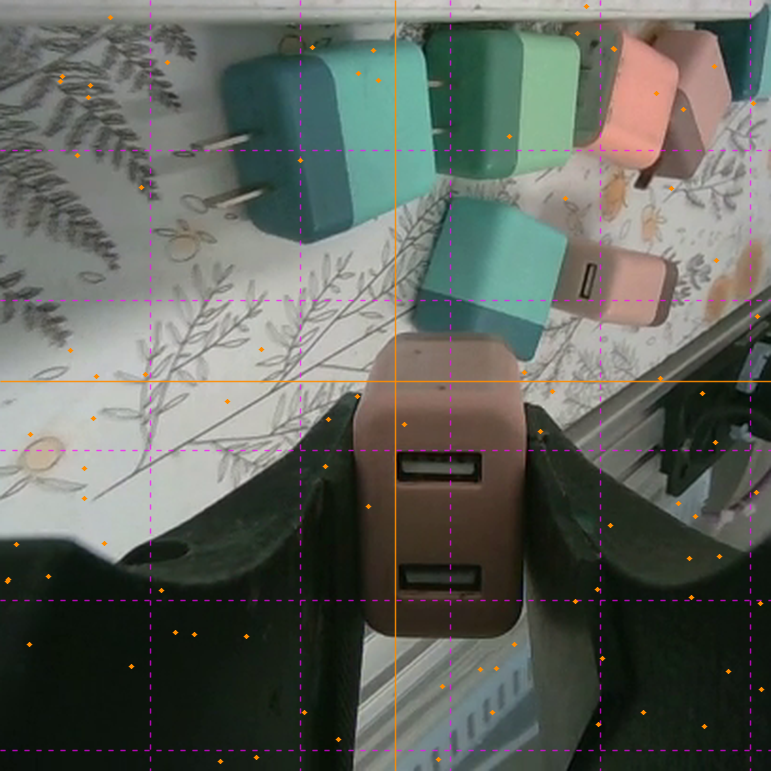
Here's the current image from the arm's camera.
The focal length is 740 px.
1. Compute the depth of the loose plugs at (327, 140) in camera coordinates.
Around 0.167 m.
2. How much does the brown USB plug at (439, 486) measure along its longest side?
Around 0.051 m.
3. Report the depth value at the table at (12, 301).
Around 0.153 m.
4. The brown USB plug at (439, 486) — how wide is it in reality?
Around 0.025 m.
